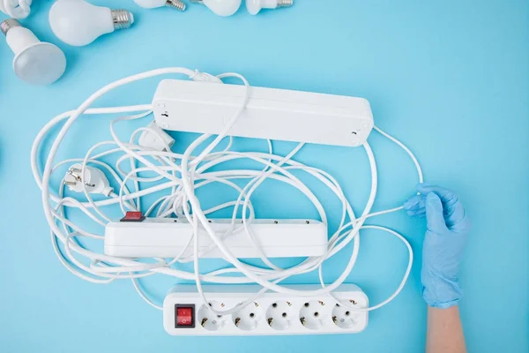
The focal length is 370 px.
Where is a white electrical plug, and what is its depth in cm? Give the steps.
Position in the image: (87, 180)
Endpoints: (66, 174), (113, 189)
Span in pixels = √((113 − 66)² + (189 − 174)²) = 49 px
True span ≈ 6.3 cm
Distance from the camera = focal length × true span ÷ span in pixels = 370 × 6.3 ÷ 49 = 47.6 cm
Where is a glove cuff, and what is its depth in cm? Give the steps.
Position in the image: (442, 294)
Endpoints: (422, 293), (462, 294)
Span in pixels = √((462 − 422)² + (294 − 293)²) = 40 px
True span ≈ 5.6 cm
Distance from the camera = focal length × true span ÷ span in pixels = 370 × 5.6 ÷ 40 = 51.8 cm
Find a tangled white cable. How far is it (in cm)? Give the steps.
Position in the image: (187, 200)
Endpoints: (33, 174), (409, 245)
Span in pixels = √((409 − 33)² + (245 − 174)²) = 383 px
True span ≈ 50.9 cm
Distance from the camera = focal length × true span ÷ span in pixels = 370 × 50.9 ÷ 383 = 49.2 cm
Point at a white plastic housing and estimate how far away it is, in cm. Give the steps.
Position in the image: (237, 243)
Endpoints: (105, 239), (325, 237)
Span in pixels = √((325 − 105)² + (239 − 237)²) = 220 px
True span ≈ 27.6 cm
Distance from the camera = focal length × true span ÷ span in pixels = 370 × 27.6 ÷ 220 = 46.4 cm
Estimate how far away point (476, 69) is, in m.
0.558
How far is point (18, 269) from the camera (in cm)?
52.2
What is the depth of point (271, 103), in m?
0.445
